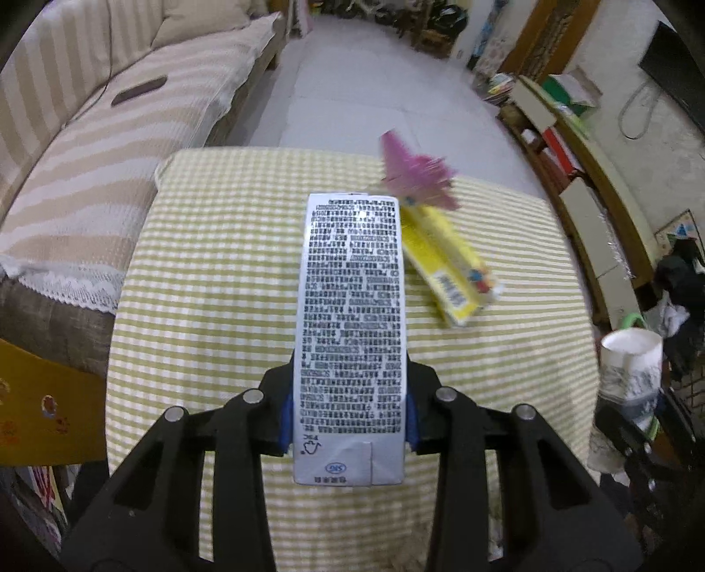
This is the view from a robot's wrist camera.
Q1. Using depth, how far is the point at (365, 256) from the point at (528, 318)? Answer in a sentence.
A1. A string stretched from the point at (365, 256) to the point at (528, 318) would measure 239 millimeters.

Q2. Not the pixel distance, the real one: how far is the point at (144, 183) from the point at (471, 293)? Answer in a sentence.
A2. The Euclidean distance from the point at (144, 183) to the point at (471, 293) measures 435 millimeters.

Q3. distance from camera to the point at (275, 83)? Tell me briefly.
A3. The camera depth at the point at (275, 83) is 1171 millimeters.

